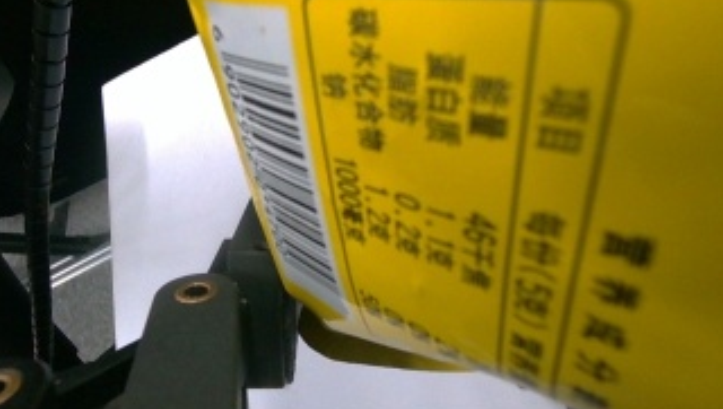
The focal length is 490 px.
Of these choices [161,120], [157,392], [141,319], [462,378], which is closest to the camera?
[157,392]

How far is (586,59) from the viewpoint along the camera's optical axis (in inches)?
1.58

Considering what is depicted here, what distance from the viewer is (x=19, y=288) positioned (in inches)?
11.53

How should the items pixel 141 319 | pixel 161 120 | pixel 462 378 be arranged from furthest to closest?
pixel 161 120
pixel 141 319
pixel 462 378

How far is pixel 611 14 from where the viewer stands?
0.125 ft

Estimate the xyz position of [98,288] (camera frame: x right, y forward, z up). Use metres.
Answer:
(-0.650, 1.197, -0.206)

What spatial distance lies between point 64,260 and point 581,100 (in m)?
1.411

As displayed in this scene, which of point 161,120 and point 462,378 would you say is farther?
point 161,120

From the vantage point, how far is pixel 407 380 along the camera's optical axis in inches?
6.72

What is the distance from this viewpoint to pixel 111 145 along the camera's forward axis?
31.9cm

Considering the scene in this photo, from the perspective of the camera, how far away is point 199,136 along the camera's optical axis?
0.294 metres

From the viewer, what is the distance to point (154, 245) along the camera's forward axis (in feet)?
0.820

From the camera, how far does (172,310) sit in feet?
0.250

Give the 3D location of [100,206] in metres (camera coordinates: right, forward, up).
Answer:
(-0.705, 1.301, -0.005)

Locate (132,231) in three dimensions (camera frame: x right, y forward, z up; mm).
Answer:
(-124, 262, -14)

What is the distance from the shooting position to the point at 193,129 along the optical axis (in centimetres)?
30.0

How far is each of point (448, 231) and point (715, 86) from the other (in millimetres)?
28

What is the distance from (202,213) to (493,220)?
223 mm

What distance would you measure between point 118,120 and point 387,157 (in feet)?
1.082

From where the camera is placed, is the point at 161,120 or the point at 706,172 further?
the point at 161,120

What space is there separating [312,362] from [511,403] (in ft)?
0.232
